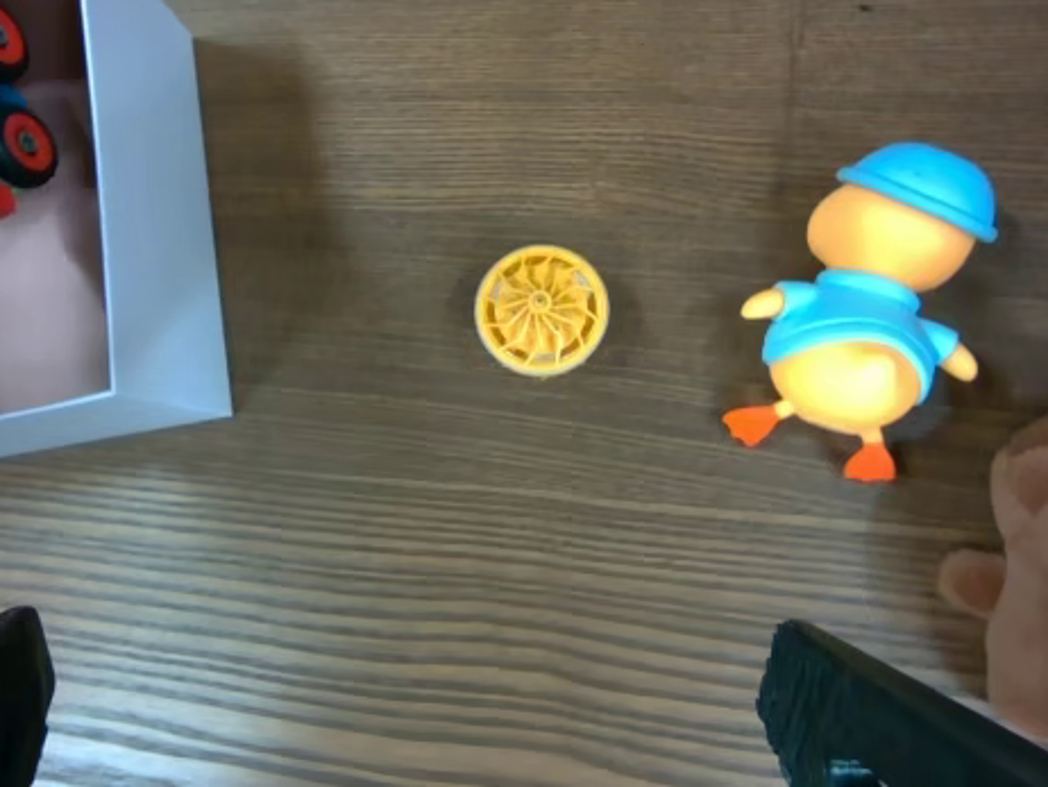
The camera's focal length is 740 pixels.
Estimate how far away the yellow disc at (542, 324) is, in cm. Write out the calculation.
Actual size ≈ 5.1 cm
Edges: (542, 246), (542, 375)
Apparent size = 375 - 246 = 129 px
Depth = focal length × actual size / apparent size = 740 × 5.1 / 129 = 29.3 cm
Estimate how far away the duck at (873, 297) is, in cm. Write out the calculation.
Actual size ≈ 10.3 cm
Edges: (830, 429), (924, 143)
Apparent size = √((924 - 830)² + (429 - 143)²) = 301 px
Depth = focal length × actual size / apparent size = 740 × 10.3 / 301 = 25.3 cm
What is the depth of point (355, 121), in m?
0.338
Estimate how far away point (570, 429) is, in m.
0.302
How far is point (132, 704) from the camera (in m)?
0.322
